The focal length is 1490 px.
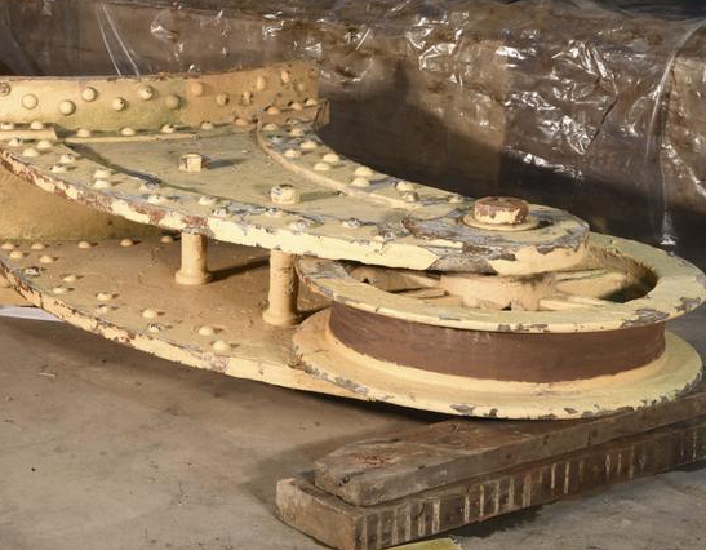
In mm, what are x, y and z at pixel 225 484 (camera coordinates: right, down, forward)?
(-263, 432, 3061)

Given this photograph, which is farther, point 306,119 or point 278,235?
point 306,119

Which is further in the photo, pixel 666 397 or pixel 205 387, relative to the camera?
pixel 205 387

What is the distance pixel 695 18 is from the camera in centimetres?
467

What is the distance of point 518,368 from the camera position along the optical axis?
2.89 meters

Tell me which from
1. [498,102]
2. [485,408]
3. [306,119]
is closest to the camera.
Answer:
[485,408]

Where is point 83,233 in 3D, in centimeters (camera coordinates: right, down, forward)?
(-73, -11, 404)

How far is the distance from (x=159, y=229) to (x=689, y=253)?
1643 millimetres

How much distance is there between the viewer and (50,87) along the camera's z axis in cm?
383

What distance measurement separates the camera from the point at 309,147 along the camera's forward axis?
3.66 meters

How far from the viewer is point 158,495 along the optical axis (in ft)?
9.84

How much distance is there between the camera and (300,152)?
362cm

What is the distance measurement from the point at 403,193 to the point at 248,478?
2.29 feet

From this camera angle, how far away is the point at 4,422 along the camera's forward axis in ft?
11.0

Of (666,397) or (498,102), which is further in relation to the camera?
(498,102)

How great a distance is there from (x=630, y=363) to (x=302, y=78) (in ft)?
5.18

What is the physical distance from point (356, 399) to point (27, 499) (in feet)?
2.91

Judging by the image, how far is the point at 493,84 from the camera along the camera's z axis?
4.88 m

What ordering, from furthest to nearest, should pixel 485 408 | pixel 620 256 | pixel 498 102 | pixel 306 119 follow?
pixel 498 102 > pixel 306 119 > pixel 620 256 > pixel 485 408

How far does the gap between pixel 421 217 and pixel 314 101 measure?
1.19 m

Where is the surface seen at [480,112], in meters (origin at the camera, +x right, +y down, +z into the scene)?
(0.42, -0.54, 4.92)

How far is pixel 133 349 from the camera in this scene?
12.8ft

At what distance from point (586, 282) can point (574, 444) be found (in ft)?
1.48
